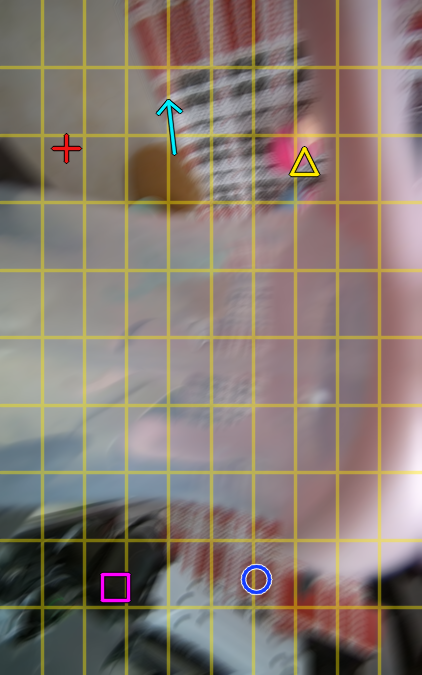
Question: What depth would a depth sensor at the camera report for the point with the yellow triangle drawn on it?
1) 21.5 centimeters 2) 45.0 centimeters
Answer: 2)

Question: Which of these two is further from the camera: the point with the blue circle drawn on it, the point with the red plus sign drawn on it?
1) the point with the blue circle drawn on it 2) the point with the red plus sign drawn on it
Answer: 1)

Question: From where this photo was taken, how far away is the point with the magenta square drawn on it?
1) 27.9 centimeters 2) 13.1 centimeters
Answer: 1)

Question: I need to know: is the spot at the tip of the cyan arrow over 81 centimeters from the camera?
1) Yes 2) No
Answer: 2)

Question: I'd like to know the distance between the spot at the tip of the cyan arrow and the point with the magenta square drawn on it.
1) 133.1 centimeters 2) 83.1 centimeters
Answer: 2)

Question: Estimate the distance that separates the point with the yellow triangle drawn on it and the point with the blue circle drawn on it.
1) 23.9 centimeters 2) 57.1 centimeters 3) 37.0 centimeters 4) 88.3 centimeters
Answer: 4)

